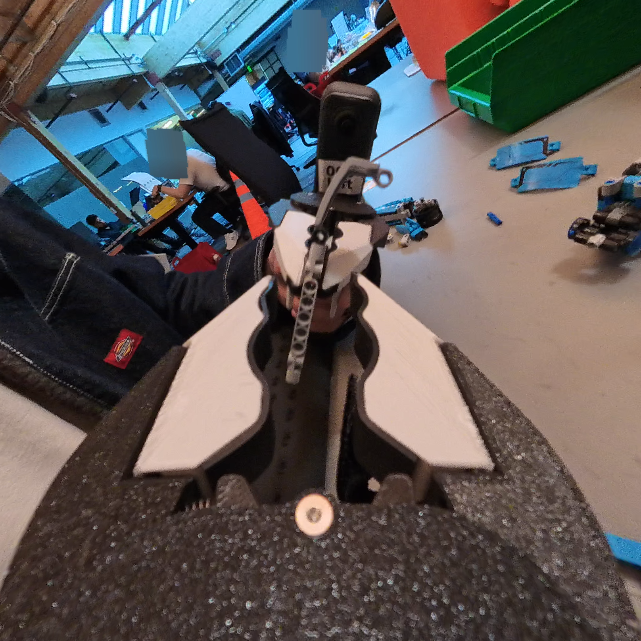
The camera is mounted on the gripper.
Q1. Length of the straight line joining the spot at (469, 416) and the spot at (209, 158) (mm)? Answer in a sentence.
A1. The spot at (469, 416) and the spot at (209, 158) are 3652 mm apart.

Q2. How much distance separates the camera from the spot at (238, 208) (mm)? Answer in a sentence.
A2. The spot at (238, 208) is at a depth of 3451 mm.

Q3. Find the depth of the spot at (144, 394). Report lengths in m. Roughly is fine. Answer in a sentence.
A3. Measured from the camera, the spot at (144, 394) is 0.08 m away.

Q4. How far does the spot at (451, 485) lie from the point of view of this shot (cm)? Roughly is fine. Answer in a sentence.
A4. The spot at (451, 485) sits 6 cm from the camera.

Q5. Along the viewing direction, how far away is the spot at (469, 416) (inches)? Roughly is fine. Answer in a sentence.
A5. From the lens, the spot at (469, 416) is about 3 in away.

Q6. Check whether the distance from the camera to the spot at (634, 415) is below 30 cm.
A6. Yes

